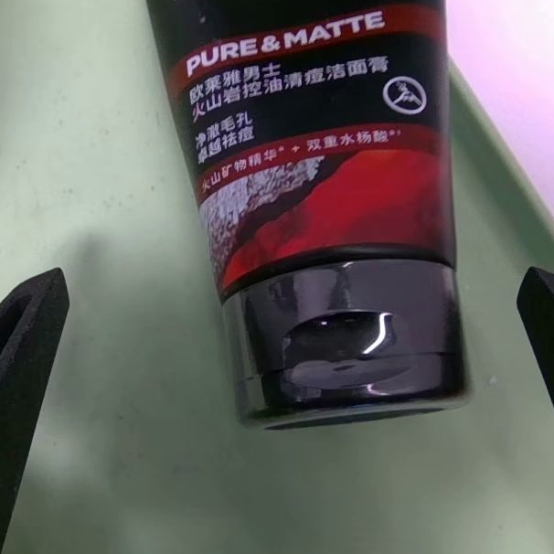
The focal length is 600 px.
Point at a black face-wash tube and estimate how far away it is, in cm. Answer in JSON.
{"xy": [305, 58], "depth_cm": 12.4}
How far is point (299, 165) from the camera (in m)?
0.113
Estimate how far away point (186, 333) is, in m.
0.149
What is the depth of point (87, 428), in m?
0.145
